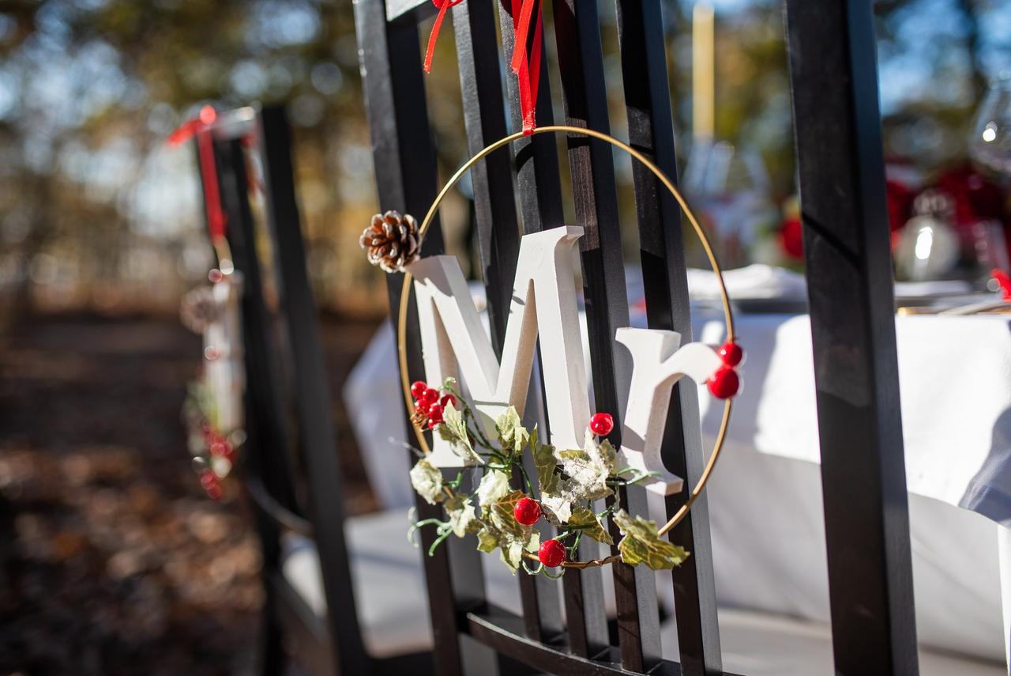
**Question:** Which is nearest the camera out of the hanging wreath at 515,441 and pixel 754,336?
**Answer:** the hanging wreath at 515,441

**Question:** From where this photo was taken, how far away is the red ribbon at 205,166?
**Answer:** 118.2 cm

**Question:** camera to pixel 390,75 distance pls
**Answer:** 72.5 cm

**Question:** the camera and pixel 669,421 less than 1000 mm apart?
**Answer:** yes

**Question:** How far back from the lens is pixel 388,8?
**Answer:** 72.2 cm

